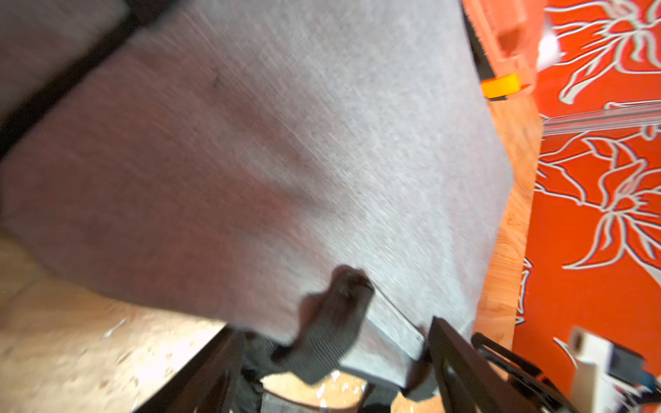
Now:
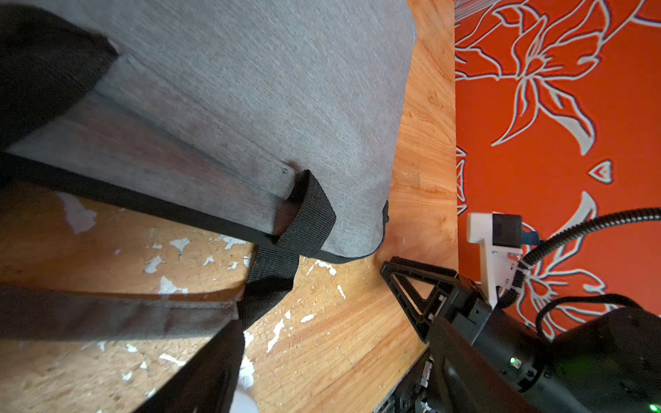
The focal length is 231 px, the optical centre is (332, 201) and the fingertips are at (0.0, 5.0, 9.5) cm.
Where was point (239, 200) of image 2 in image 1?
[396, 365]
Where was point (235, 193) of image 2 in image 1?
[394, 361]
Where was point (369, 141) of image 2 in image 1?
[467, 295]
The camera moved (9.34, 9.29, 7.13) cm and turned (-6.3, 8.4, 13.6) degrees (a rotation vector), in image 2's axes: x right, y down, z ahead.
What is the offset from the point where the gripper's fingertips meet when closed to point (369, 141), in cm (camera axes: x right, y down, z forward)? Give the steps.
In image 1: (467, 295)
Lens distortion: small, but non-square pixels can throw off triangulation
Depth ≈ 22.2 cm
Right of the camera ≈ 3.5 cm
Down from the camera ≈ -5.4 cm
Offset = (right, down, depth) - fingertips = (3.5, -5.4, 22.2) - (0.0, 5.0, 9.5) = (3.5, -10.4, 12.7) cm
Would closing now pinch that exact spot? no
